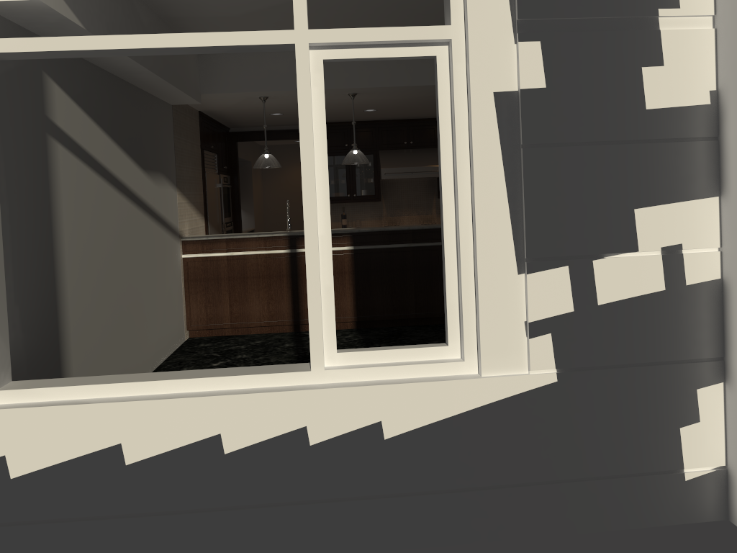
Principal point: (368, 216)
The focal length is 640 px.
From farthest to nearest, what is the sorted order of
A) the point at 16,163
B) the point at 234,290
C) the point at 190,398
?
1. the point at 234,290
2. the point at 16,163
3. the point at 190,398

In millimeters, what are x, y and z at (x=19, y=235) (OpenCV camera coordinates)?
(-1867, 100, 3401)

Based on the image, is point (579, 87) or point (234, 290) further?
point (234, 290)

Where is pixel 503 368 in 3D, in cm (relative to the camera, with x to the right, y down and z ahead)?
(64, 72, 302)

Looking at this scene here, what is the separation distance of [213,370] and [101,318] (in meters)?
1.78

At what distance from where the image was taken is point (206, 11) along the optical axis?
5.11m

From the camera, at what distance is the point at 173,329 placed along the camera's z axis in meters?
6.31

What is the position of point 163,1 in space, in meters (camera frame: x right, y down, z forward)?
(-1.56, -1.63, 4.82)

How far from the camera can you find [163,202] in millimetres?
6170

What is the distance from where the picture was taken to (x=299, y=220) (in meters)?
13.6

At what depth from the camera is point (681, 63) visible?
3021mm

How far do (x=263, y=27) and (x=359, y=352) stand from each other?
11.9ft

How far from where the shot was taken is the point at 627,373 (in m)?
3.05

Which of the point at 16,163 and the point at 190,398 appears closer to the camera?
the point at 190,398

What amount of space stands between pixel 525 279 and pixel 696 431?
44.7 inches

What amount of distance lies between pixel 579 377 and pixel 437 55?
169cm

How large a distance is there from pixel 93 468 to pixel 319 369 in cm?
111

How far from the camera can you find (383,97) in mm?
7485

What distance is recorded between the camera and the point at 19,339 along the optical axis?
3.35 meters

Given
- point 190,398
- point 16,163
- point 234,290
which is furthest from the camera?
point 234,290

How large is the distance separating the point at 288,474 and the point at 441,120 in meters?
1.81

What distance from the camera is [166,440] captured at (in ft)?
9.49

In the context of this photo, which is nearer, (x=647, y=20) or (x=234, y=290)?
(x=647, y=20)
